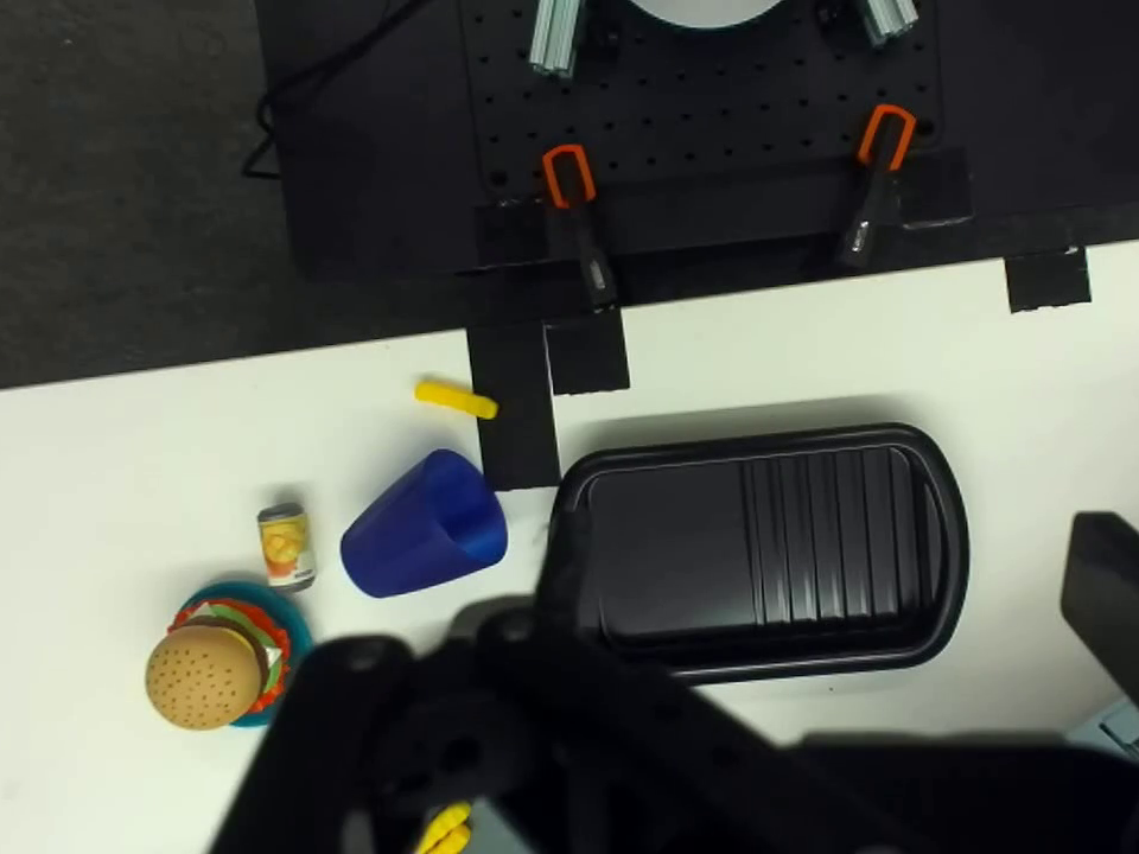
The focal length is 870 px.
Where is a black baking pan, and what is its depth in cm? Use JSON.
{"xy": [668, 545], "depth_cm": 56.0}
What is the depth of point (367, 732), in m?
0.095
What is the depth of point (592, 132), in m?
0.575
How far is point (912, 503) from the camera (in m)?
0.548
